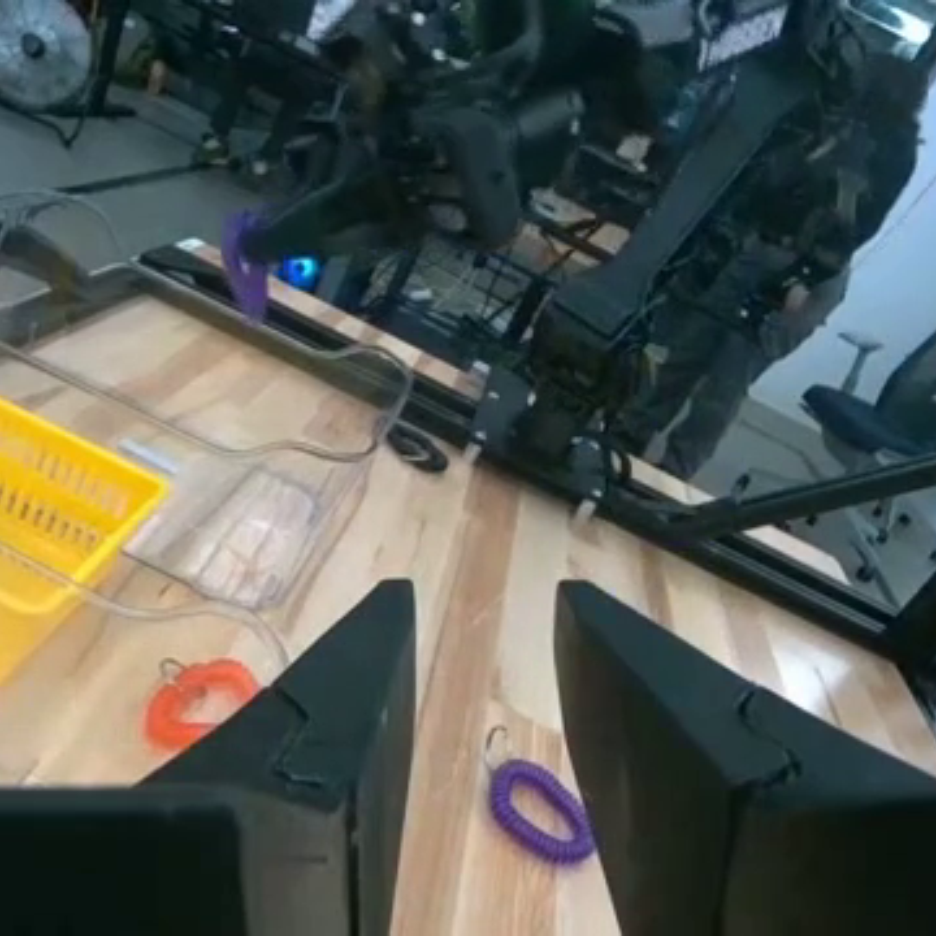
The left-right offset of the purple keychain at (516, 770) with respect to the end effector is 0.04 metres to the right.
Moving straight along its axis, the tool tip reaches the level of the red-orange keychain at (219, 674) after 0.23 metres.
Along its own axes, the gripper should go toward the red-orange keychain at (219, 674) by 0.10 metres to the left and 0.16 metres down.
To bring the jaws onto the purple keychain at (516, 770) vertically in the wrist view, the gripper should travel 0.22 metres down.
